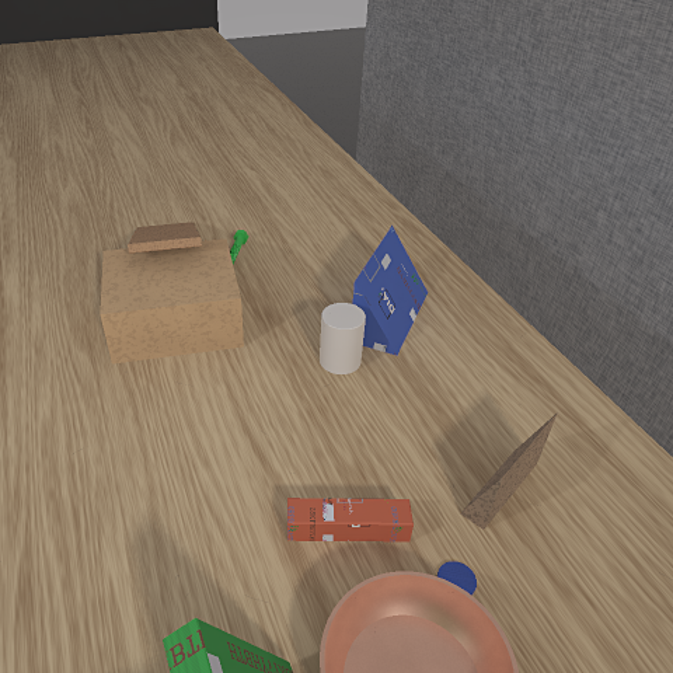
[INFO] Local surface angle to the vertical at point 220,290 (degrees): 90
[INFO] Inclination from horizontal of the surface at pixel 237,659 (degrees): 62
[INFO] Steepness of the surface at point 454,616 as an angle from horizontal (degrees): 58
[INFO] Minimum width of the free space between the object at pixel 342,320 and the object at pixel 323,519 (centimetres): 12
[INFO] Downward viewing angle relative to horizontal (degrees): 39
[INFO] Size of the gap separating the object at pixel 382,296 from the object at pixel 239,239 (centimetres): 13
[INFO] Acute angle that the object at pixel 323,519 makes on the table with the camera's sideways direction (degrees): 3
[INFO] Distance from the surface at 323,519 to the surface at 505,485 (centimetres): 10
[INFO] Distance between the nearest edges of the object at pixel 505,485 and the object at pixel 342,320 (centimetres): 12
